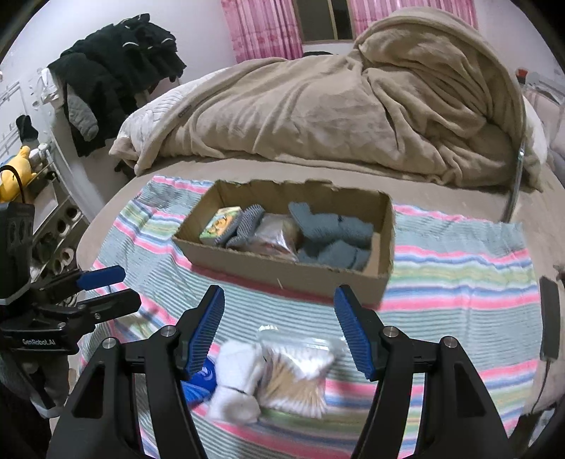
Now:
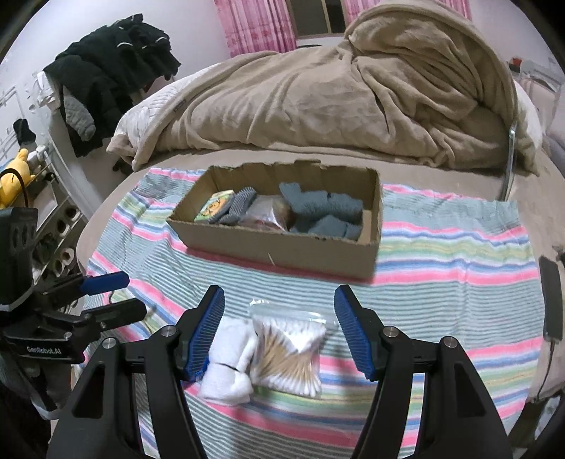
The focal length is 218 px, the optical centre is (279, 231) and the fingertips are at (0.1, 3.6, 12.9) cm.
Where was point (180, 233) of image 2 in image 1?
[185, 251]
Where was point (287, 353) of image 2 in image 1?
[295, 380]
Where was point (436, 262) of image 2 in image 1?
[442, 288]
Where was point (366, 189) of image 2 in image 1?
[376, 212]
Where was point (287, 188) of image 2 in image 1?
[297, 208]
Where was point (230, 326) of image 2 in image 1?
[238, 352]
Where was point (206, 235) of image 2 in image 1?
[213, 256]
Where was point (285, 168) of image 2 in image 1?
[295, 187]
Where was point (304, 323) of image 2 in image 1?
[313, 351]
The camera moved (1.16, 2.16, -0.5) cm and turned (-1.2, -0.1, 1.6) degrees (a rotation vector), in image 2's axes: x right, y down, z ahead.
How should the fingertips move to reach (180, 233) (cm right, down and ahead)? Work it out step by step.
Same point in image 1: (185, 251)
Lens distortion: too large to triangulate
Depth ≈ 26.9 cm
Right of the camera ≈ -13.1 cm
Down from the camera ≈ 0.2 cm
Offset = (right, down, depth) - fingertips = (-13.1, 0.2, 26.9) - (0.1, 3.6, 12.9) = (-13.2, -3.4, 14.0) cm
Between the fingers? no
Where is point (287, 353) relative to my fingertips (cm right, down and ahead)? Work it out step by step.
Same point in image 1: (295, 380)
Lens distortion: too large to triangulate
Depth ≈ 16.7 cm
Right of the camera ≈ 0.7 cm
Down from the camera ≈ 10.6 cm
Offset = (right, down, depth) - fingertips = (0.7, 10.6, 16.7) - (0.1, 3.6, 12.9) = (0.6, 7.0, 3.8) cm
Between the fingers? no
